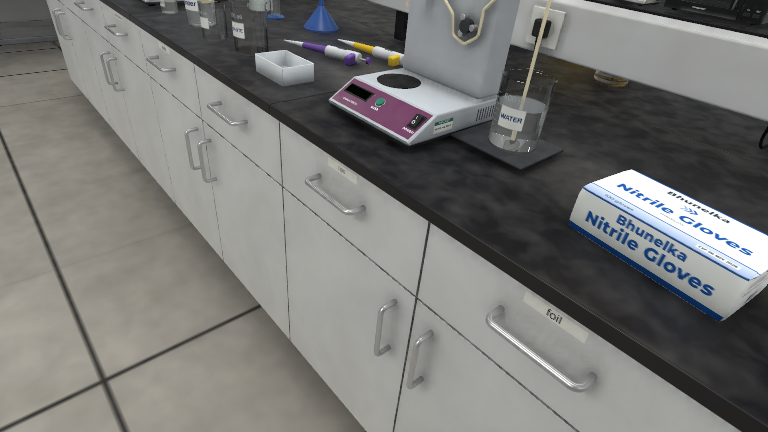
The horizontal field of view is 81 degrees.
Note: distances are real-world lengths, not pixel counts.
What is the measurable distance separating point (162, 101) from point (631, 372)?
1.589 m

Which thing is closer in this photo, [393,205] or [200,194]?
[393,205]

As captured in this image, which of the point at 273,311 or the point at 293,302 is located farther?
the point at 273,311

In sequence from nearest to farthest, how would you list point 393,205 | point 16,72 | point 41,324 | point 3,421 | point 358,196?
point 393,205, point 358,196, point 3,421, point 41,324, point 16,72

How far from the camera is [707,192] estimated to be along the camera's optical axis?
770 millimetres

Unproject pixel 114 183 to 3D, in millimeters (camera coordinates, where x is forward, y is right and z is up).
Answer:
(2170, -1297, 156)

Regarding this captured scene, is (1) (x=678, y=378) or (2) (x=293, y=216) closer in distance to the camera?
(1) (x=678, y=378)

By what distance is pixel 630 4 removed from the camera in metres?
2.666

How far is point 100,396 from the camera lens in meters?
1.274

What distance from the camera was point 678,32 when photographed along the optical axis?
2.883 ft

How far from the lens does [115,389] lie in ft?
4.249

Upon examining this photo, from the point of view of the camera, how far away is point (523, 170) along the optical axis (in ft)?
2.557

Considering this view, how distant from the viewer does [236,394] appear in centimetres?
131.4

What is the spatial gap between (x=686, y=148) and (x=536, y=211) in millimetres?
482

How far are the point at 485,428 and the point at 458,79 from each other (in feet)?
2.109

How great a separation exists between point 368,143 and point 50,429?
1158 millimetres

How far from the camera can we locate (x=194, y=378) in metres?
1.345

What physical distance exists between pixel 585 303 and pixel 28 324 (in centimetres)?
168.6

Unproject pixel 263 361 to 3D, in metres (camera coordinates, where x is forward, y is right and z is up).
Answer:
(1.415, -0.378, -0.456)

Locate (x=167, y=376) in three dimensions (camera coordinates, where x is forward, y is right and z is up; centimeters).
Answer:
(134.3, -64.5, -47.8)

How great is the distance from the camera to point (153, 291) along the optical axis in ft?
5.308

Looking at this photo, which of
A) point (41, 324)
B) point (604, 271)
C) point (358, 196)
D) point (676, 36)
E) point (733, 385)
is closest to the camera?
point (733, 385)

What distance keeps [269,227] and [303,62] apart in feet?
1.408
